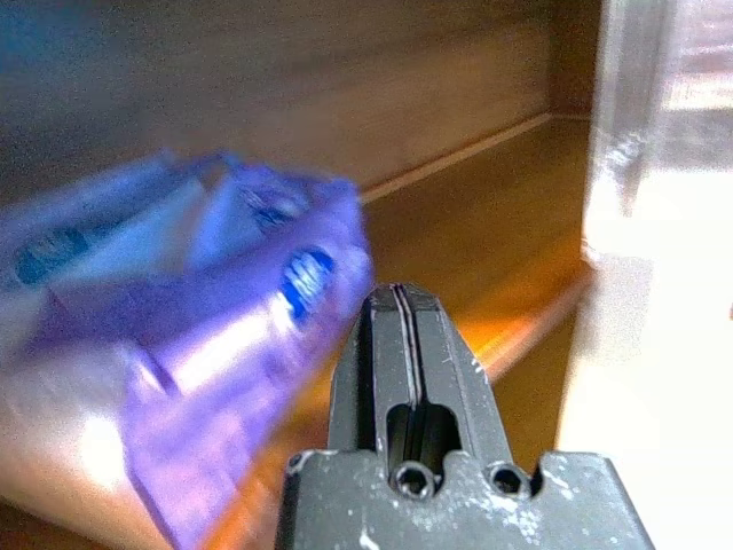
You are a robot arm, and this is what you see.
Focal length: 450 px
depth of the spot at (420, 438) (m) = 0.074
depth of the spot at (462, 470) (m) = 0.062
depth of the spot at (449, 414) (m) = 0.070
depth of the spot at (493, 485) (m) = 0.062
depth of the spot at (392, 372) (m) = 0.075
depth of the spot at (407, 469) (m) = 0.063
